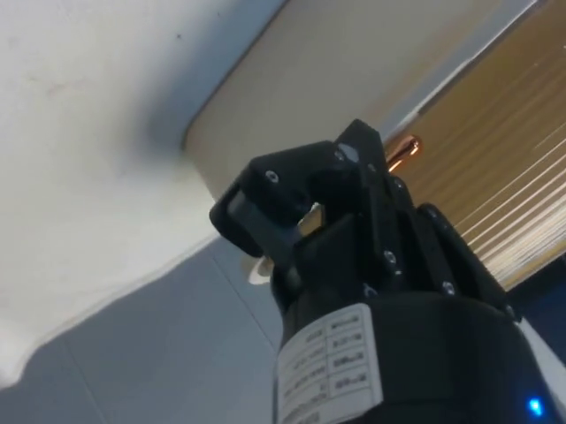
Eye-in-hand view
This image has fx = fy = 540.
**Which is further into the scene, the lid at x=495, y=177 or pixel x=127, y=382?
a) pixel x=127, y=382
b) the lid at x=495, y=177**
a) pixel x=127, y=382

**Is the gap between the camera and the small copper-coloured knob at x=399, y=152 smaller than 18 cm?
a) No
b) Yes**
a) No

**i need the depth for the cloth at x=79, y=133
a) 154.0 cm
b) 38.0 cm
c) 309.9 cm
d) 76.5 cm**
b) 38.0 cm

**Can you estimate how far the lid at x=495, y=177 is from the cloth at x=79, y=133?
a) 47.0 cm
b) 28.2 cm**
b) 28.2 cm

